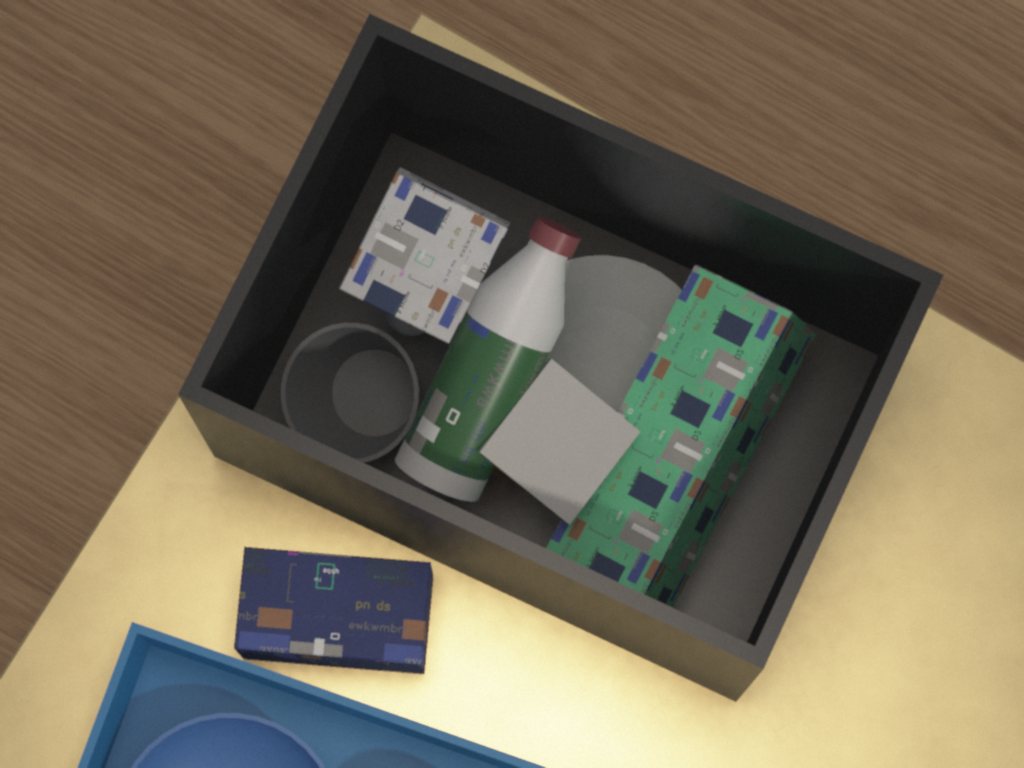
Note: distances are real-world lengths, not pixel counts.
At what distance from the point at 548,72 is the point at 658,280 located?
2.761ft

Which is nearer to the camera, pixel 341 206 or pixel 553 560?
pixel 553 560

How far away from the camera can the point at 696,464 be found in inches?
73.44

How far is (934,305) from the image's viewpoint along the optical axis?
2.752m

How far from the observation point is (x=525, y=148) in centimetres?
191.6

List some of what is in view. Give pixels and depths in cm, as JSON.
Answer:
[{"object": "bottle", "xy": [490, 364], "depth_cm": 183.5}]

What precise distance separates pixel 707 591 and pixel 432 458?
23.6cm

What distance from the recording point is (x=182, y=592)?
1979mm

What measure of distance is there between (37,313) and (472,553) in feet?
3.276

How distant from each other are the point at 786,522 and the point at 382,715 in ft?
0.992

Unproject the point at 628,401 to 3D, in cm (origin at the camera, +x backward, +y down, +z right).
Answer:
(-188.7, 1.1, 7.3)

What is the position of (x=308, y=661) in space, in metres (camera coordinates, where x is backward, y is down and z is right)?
(-1.945, 0.179, -0.131)

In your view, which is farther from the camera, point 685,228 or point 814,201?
point 814,201

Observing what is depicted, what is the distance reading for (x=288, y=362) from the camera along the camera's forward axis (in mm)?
1923

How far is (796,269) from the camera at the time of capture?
189.4 cm

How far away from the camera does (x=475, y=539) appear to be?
70.34 inches

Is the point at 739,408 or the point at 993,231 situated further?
the point at 993,231

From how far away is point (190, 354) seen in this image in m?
2.744
